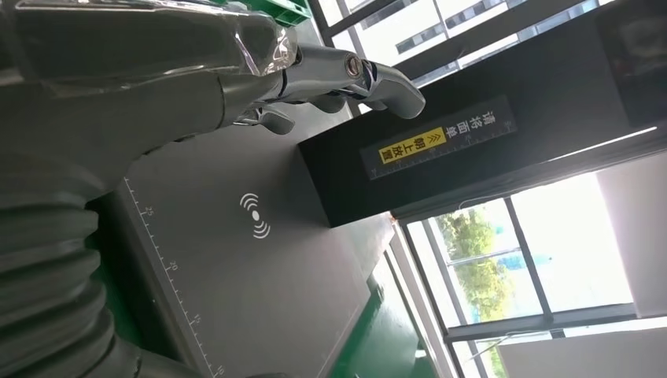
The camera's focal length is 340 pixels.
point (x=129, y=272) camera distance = 10 inches.
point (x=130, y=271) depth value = 10 inches.
